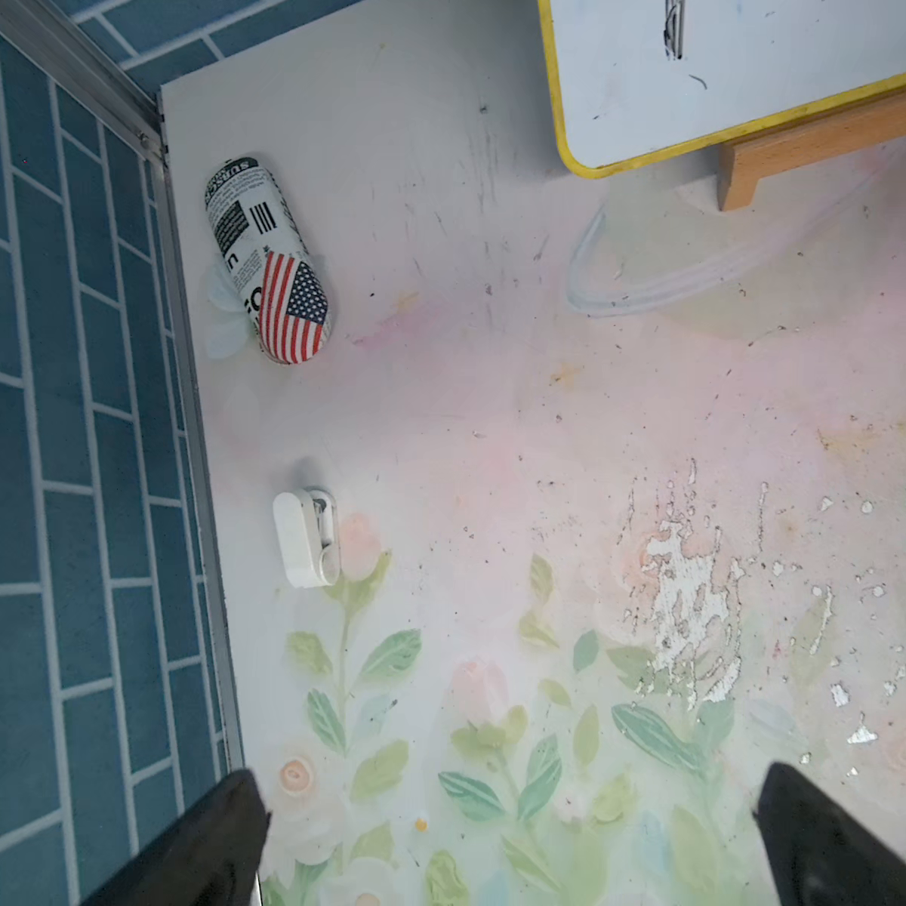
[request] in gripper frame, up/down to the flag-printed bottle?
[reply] up: 60 millimetres
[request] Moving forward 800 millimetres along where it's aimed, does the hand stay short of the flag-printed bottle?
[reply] no
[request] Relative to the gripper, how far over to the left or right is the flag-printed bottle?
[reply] left: 176 millimetres
